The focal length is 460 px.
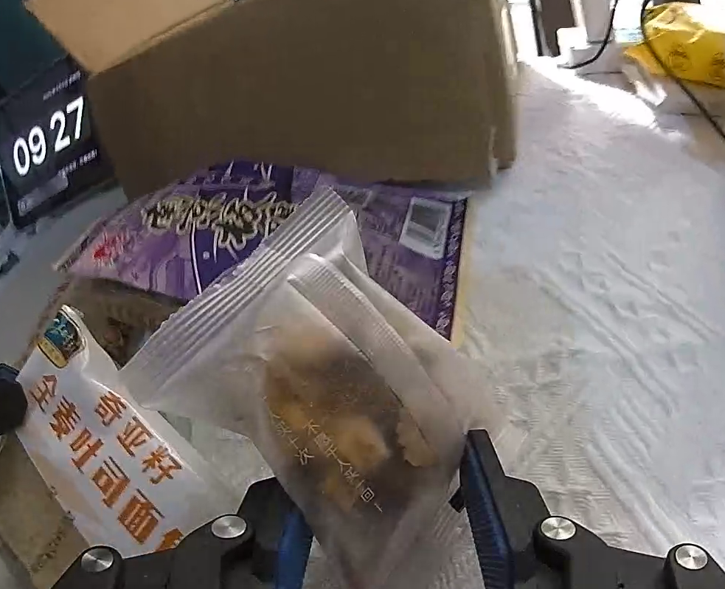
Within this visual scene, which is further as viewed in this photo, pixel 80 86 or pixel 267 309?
pixel 80 86

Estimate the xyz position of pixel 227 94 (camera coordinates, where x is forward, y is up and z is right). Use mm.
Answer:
(228, 112, -76)

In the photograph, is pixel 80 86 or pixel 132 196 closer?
pixel 132 196

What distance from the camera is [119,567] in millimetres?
62

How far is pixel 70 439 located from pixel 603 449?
0.561 feet

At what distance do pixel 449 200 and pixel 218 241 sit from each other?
0.116 m

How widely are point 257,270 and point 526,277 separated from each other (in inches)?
4.74

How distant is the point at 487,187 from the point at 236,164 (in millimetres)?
138

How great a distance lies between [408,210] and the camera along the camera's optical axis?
22.0 cm

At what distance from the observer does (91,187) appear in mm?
426

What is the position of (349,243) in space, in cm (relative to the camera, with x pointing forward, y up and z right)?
(11.8, 1.3, -0.4)

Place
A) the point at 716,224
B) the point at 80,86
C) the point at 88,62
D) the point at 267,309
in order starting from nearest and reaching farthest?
the point at 267,309, the point at 716,224, the point at 88,62, the point at 80,86

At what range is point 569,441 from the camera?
0.419ft

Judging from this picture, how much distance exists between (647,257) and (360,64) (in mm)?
159

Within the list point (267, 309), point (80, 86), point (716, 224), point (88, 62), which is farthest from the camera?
point (80, 86)

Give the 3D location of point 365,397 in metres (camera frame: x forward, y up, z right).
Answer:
(0.101, -0.023, 0.001)

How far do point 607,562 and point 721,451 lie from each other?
8.0 cm

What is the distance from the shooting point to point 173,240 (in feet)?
0.645

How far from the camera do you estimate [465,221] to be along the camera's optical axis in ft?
0.709

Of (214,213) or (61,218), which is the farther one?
(61,218)

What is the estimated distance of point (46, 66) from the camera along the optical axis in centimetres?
40.6

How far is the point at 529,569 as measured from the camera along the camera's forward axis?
0.065 meters

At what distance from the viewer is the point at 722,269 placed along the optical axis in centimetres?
14.7
